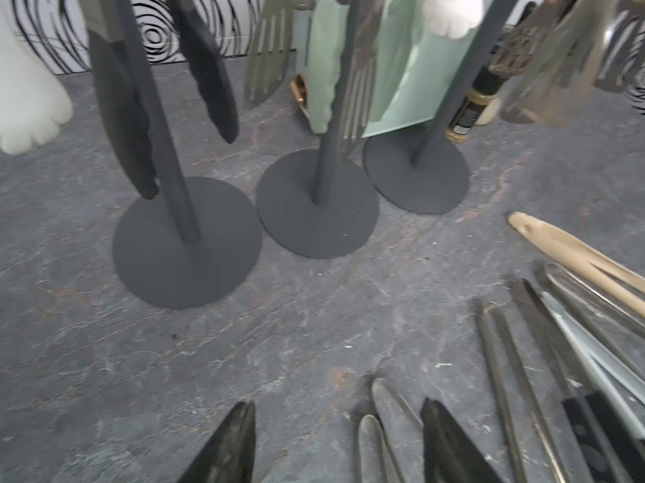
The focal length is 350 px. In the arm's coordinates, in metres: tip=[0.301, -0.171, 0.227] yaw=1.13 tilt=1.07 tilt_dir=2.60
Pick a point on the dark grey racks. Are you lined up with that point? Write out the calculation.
Dark grey racks: at (185, 244)
Where the gripper would land if lowered vertically: (286, 447)
Gap right in the picture ≈ -0.111 m
Gap up in the picture ≈ 0.162 m
Picture right, in the arm's axes = (cos(yaw), sin(yaw)) = (cos(1.13), sin(1.13)) = (0.427, 0.904)
Picture up, in the arm's axes = (-sin(yaw), cos(yaw)) = (-0.904, 0.427)
Move = gap right × picture right + gap up × picture up = -0.111 × (0.427, 0.904) + 0.162 × (-0.904, 0.427) = (-0.194, -0.031) m
Target = tip + move = (0.301, -0.171) + (-0.194, -0.031) = (0.107, -0.202) m
Length of the move = √((-0.194)² + (-0.031)²) = 0.196 m
Lined up (within 0.02 m)? 0.196 ≥ 0.02, so no
